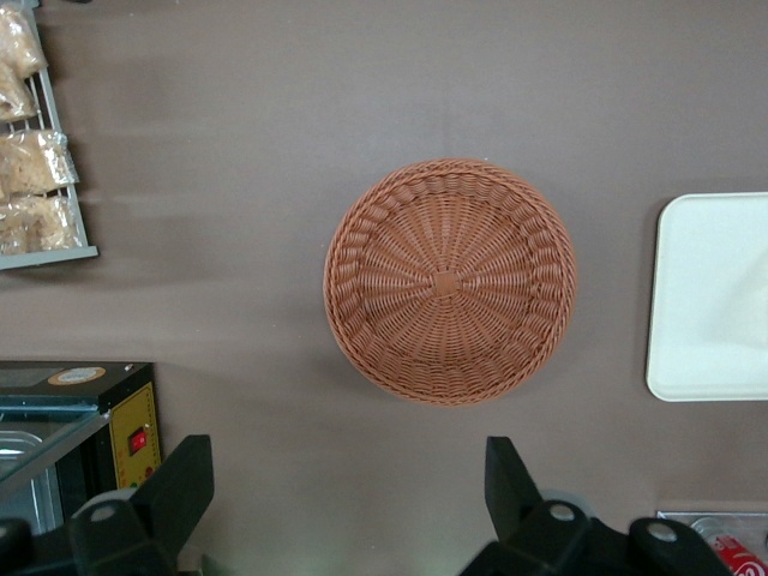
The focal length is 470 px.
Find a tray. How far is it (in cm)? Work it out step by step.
Position in the image: (708, 347)
Edges: (707, 195), (707, 400)
Size in the image = 400 - 195 = 205 px
Real size ≈ 26.8 cm
Depth = focal length * real size / size in the image = 470 * 26.8 / 205 = 61.4 cm
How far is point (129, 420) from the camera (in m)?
0.577
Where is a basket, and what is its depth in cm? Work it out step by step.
Position in the image: (451, 267)
Edges: (324, 282), (575, 282)
Size in the image = 575 - 324 = 251 px
Real size ≈ 29.1 cm
Depth = focal length * real size / size in the image = 470 * 29.1 / 251 = 54.5 cm
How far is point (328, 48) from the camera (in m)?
0.552
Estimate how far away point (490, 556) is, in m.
0.084
